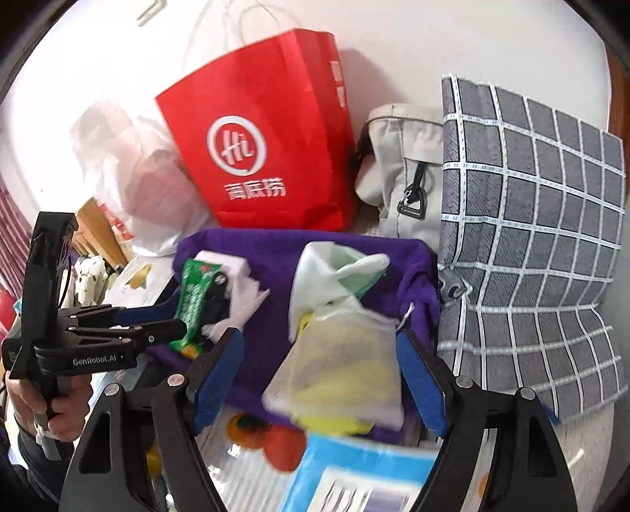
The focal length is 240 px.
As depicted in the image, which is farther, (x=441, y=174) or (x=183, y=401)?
(x=441, y=174)

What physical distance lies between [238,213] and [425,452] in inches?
14.54

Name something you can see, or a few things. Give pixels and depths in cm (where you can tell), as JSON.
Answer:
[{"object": "packet", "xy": [193, 304], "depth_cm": 26.9}, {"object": "grey checked cushion", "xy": [530, 245]}, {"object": "pouch", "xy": [338, 370], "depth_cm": 14.5}, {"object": "beige bag", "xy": [405, 166], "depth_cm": 23.8}]

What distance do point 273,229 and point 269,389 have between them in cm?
23.2

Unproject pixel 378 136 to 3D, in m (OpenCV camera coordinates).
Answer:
(0.063, -0.142, 0.228)

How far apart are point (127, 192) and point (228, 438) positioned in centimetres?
36.7

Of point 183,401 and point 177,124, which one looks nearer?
point 183,401

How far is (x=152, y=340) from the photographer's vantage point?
0.152m

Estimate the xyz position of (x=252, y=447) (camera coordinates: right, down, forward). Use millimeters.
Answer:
(-65, 170, 177)

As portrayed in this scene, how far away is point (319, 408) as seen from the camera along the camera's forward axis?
12.3 cm

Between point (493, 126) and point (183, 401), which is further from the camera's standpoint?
point (493, 126)

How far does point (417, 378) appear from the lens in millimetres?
82

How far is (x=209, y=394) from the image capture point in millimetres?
69

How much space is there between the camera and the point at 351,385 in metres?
0.134

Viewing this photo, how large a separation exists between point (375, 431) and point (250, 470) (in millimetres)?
135

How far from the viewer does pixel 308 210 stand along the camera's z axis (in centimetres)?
30.7

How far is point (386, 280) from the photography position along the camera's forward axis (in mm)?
262

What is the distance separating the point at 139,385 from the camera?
17.5 centimetres
